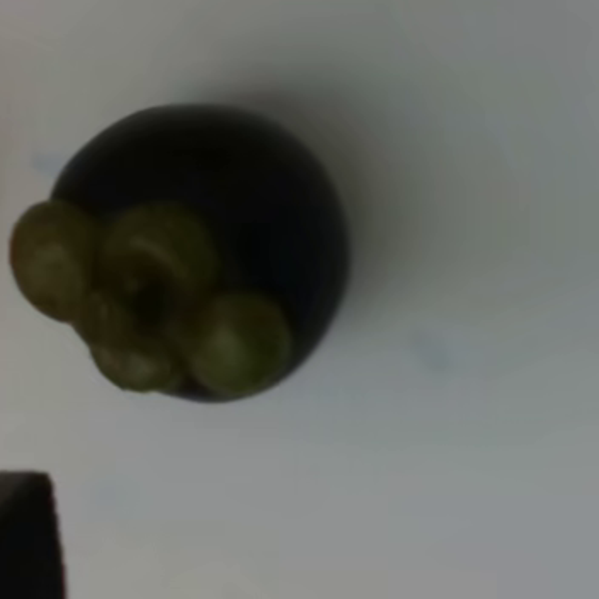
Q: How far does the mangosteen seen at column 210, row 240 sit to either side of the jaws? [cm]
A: 3.5 cm left.
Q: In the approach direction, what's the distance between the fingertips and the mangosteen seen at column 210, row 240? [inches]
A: Around 3.4 in.
